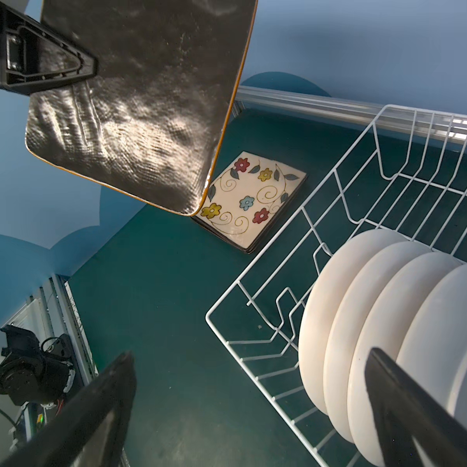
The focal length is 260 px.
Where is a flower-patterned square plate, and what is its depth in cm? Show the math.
Position in the image: (256, 185)
Endpoints: (219, 236), (273, 160)
Apparent size = √((273 − 219)² + (236 − 160)²) = 93 px
Real size ≈ 21.2 cm
Distance = focal length × real size / apparent size = 260 × 21.2 / 93 = 59.3 cm
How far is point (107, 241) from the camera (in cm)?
73.0
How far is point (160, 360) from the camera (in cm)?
46.3
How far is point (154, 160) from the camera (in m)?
0.262
